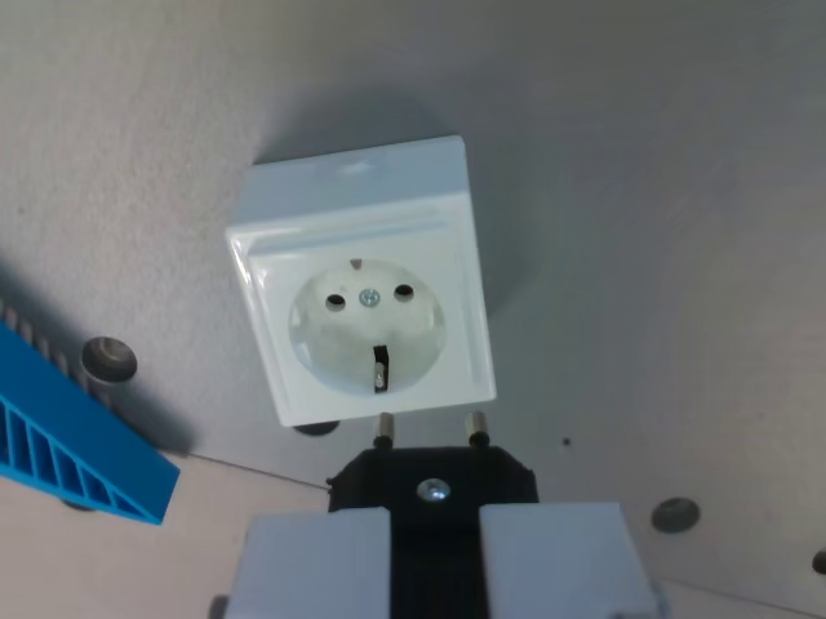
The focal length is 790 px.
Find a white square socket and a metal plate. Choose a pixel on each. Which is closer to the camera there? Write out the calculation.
White square socket: at (354, 252), depth ~ 19.1 cm
Metal plate: at (643, 134), depth ~ 22.7 cm
Depths: 19.1 < 22.7
Closer to the camera: white square socket
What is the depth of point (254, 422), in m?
0.277
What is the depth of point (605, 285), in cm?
25.0
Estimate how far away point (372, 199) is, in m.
0.195
